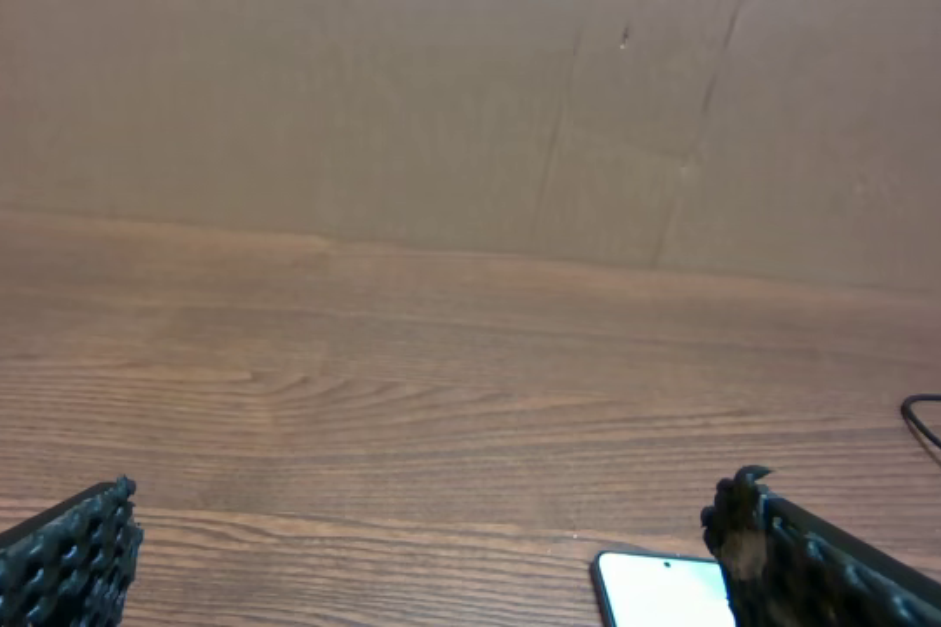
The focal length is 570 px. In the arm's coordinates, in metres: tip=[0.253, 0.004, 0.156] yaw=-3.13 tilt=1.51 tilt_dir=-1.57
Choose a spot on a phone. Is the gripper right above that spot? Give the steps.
Phone: at (659, 591)
Going straight down, the gripper lands: below the image
Error right in the image ≈ 0.144 m
Error up in the image ≈ 0.104 m
Image right, in the arm's axes = (cos(yaw), sin(yaw)) = (cos(-3.13), sin(-3.13)) = (-1.000, -0.012)
Image up, in the arm's axes = (-sin(yaw), cos(yaw)) = (0.012, -1.000)
Move = error right · image right + error up · image up = 0.144 · (-1.000, -0.012) + 0.104 · (0.012, -1.000) = (-0.143, -0.106) m
Target = tip + move = (0.253, 0.004) + (-0.143, -0.106) = (0.110, -0.102) m
Length of the move = √((-0.143)² + (-0.106)²) = 0.178 m
Lined up (within 0.02 m)? 0.178 ≥ 0.02, so no
